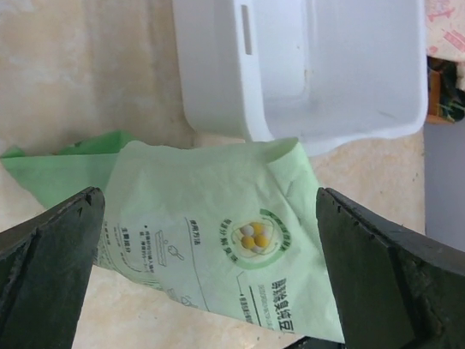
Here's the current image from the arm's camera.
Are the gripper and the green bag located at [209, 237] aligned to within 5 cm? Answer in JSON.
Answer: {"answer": false}
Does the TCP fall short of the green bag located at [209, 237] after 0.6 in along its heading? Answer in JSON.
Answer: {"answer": true}
